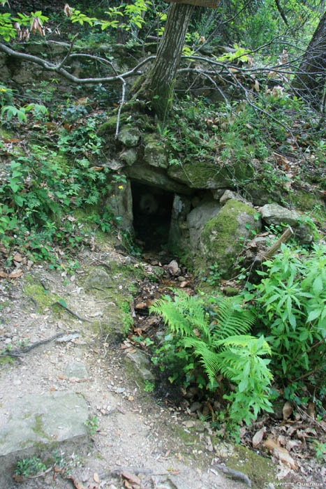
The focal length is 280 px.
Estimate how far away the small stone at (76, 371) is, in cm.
290.9
